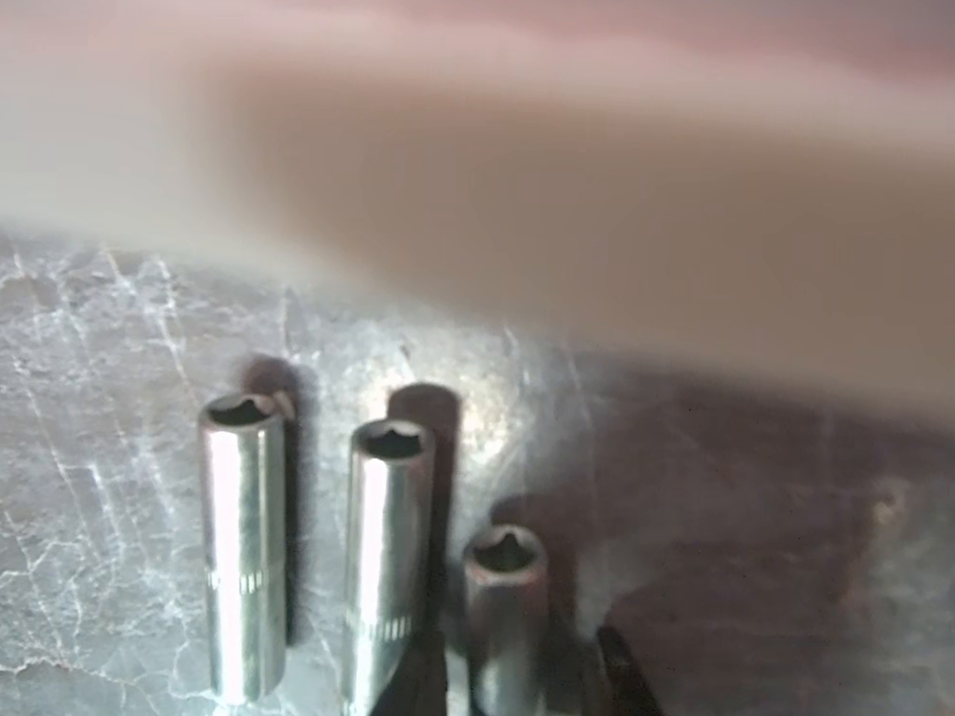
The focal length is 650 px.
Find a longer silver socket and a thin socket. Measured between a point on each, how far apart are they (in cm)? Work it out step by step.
Longer silver socket: pixel (239, 423), depth ≈ 9.5 cm
Thin socket: pixel (507, 559), depth ≈ 9.2 cm
Difference across the image ≈ 4.3 cm
Depth difference = 9.5 − 9.2 = 0.3 cm
Total distance = √(difference across the image² + depth difference²) = √(4.3² + 0.3²) = 4.3 cm
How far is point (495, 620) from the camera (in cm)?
9.0
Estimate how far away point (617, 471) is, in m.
0.09
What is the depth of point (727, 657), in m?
0.09
